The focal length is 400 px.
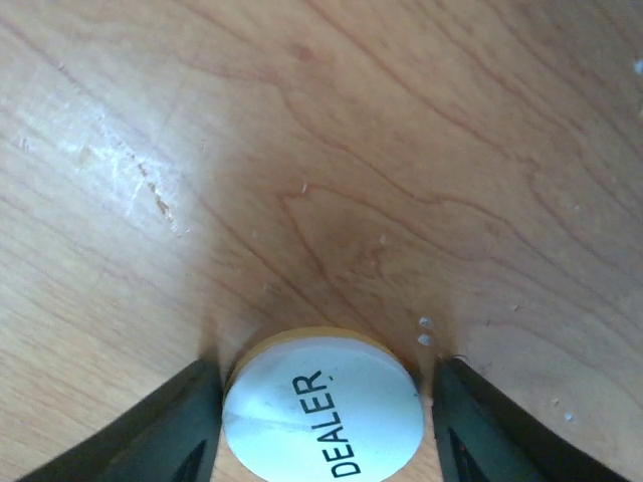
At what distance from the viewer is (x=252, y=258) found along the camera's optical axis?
3.26 inches

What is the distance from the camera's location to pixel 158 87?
0.070 m

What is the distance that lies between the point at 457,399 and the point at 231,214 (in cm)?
5.7

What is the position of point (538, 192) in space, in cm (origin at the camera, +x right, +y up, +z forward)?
(4.2, 0.9, 7.7)

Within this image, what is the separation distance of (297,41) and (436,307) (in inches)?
2.39

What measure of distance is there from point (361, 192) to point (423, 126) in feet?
0.055

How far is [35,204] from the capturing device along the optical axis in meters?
0.078

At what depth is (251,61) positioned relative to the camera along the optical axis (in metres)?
0.068

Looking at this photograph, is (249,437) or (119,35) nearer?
(119,35)

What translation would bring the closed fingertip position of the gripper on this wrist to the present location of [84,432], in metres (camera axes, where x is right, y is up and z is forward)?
(-0.064, -0.017, 0.008)

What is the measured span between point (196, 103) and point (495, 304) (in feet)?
0.244

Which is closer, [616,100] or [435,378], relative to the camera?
[616,100]

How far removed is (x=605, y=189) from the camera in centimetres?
7.6

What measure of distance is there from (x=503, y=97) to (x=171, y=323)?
0.272ft

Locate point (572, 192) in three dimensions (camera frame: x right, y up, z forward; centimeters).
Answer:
(4.9, 0.9, 7.7)

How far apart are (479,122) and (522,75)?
0.010m

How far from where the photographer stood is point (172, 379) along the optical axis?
0.077m

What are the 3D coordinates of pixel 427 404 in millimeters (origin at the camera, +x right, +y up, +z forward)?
(26, -41, 98)

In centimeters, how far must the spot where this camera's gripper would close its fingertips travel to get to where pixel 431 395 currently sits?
2.6

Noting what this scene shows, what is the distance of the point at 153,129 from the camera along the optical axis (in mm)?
72

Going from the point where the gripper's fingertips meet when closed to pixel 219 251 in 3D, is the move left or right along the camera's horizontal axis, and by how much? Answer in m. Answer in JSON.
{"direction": "left", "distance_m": 0.022}

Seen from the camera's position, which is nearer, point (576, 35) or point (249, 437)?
point (576, 35)

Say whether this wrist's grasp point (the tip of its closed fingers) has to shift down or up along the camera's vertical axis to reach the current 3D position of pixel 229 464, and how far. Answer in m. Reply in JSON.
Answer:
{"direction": "down", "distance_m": 0.028}

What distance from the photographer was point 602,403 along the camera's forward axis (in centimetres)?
9.8

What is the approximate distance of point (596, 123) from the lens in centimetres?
7.1
